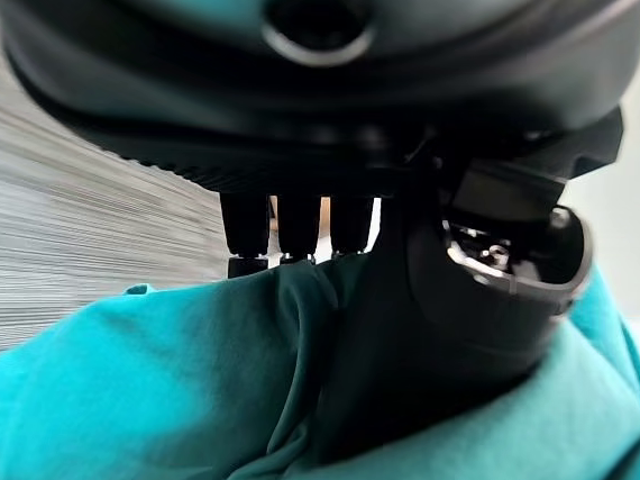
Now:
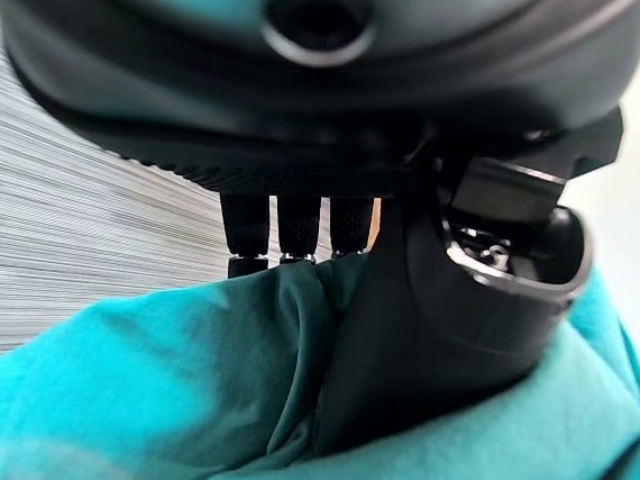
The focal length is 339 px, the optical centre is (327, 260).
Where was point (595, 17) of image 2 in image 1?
on the gripper
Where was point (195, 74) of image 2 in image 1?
on the gripper
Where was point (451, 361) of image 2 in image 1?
on the gripper
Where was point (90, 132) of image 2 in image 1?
on the gripper
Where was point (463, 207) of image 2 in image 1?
on the gripper
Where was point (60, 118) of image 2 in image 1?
on the gripper
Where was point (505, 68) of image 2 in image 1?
on the gripper
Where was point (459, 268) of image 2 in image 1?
on the gripper
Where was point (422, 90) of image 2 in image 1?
on the gripper
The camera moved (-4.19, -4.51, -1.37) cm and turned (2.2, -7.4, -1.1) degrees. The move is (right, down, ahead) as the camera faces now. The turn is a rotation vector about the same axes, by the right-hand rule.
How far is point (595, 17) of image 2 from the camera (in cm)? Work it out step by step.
Match in image 1: it moves with the camera, so can't triangulate
Estimated depth ≈ 4.4 cm
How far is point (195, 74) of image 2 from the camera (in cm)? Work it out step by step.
Match in image 1: it moves with the camera, so can't triangulate
Estimated depth ≈ 5.2 cm
